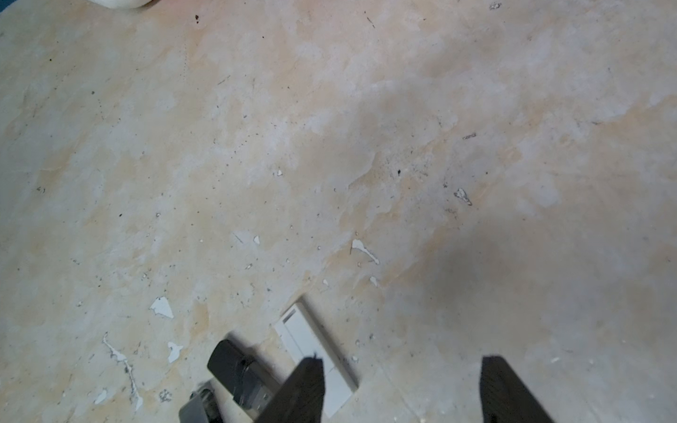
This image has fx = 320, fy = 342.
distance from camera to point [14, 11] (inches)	16.2
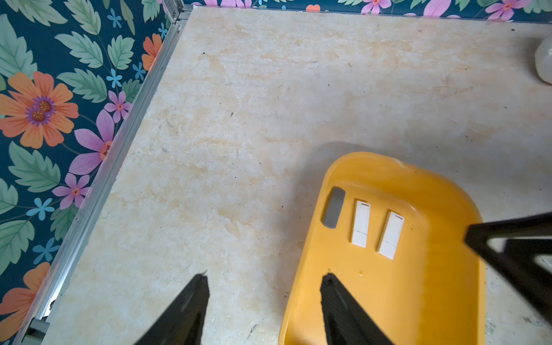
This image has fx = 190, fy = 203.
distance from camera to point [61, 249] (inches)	12.9
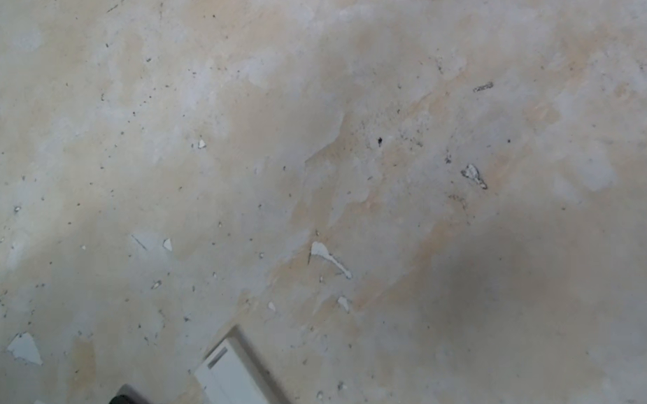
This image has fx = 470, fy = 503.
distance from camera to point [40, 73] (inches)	10.3
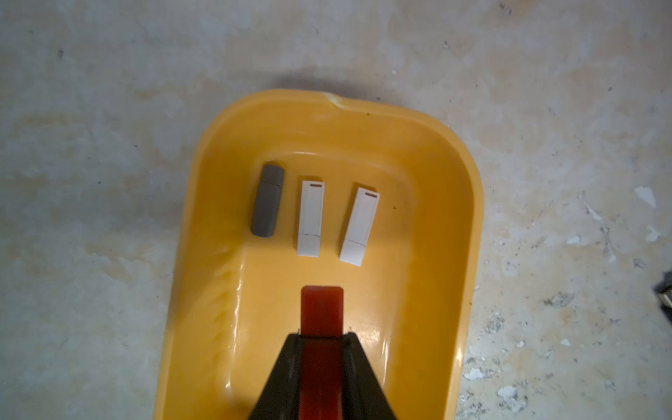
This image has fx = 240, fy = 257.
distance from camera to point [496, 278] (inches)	7.5
